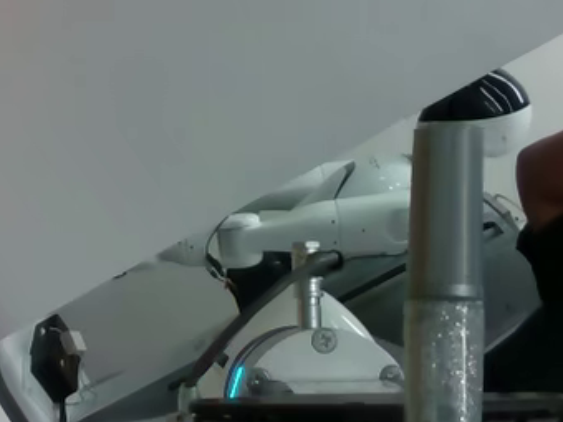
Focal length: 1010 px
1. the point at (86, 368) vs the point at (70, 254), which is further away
the point at (86, 368)
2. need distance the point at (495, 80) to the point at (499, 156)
approximately 0.15m
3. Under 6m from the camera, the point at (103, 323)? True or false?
true
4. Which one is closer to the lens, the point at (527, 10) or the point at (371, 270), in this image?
the point at (527, 10)
